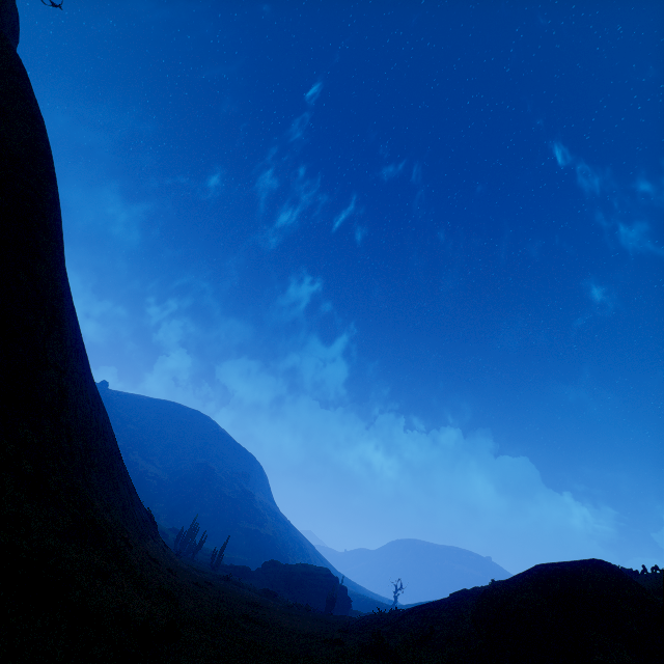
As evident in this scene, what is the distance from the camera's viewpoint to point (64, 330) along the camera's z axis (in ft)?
33.3

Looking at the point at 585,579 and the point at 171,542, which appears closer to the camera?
the point at 585,579

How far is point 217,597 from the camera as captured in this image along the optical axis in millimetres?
13188

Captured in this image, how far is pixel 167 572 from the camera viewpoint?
12.4m

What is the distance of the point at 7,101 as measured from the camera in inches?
382

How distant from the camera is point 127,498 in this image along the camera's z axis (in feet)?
62.3

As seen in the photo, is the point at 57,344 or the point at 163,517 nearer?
the point at 57,344

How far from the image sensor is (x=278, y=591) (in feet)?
144

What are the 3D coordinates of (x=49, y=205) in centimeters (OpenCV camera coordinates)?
(-820, -366, 963)

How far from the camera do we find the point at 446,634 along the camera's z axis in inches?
384

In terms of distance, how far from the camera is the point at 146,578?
752 cm

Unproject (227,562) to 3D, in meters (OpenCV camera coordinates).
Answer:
(-21.20, 46.93, 67.50)

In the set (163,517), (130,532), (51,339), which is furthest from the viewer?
(163,517)

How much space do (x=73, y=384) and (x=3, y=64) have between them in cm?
1077

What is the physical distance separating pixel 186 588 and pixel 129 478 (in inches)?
598

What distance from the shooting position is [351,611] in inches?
2124

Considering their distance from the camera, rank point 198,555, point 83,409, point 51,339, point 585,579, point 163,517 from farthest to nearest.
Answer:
point 163,517 → point 198,555 → point 83,409 → point 51,339 → point 585,579

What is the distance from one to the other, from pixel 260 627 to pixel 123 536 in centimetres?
503

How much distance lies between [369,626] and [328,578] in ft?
127

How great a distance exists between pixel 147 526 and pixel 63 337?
1775 centimetres

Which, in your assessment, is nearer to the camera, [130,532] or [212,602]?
[212,602]

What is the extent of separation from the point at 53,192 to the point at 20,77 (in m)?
4.00

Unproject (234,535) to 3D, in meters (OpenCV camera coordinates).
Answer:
(-23.23, 48.82, 79.50)
